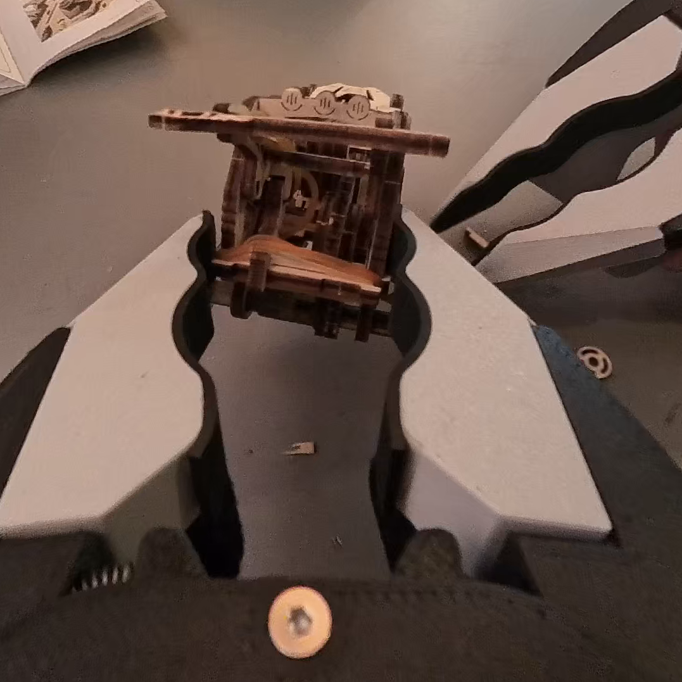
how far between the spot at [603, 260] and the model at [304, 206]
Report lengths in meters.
0.101 m

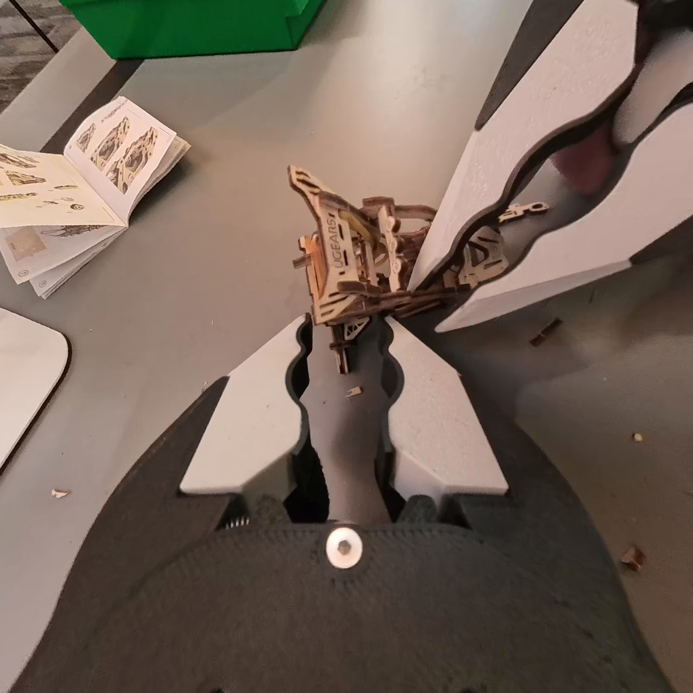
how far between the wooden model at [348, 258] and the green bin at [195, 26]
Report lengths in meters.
0.381 m

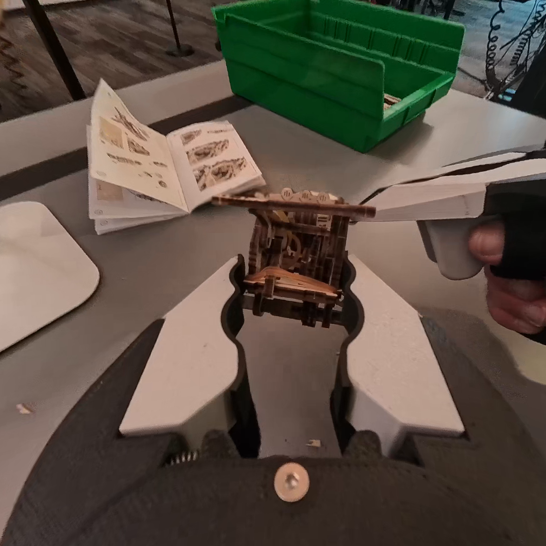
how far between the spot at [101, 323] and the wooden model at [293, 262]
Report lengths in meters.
0.179 m

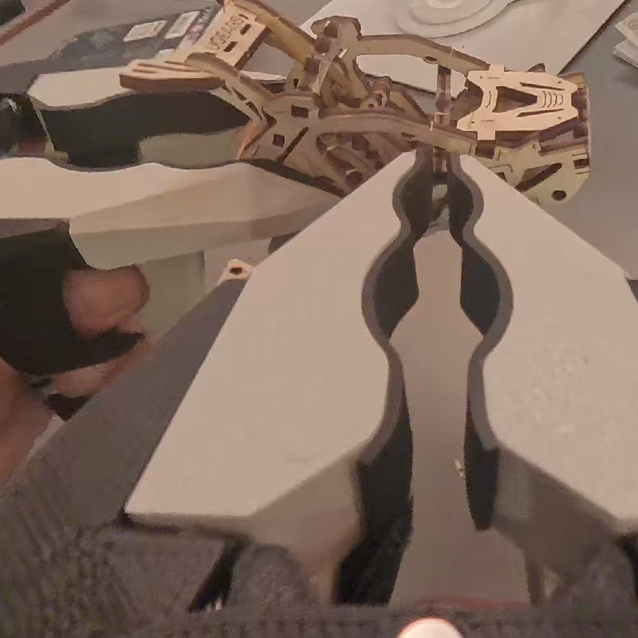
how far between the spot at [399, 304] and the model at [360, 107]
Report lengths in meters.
0.075 m

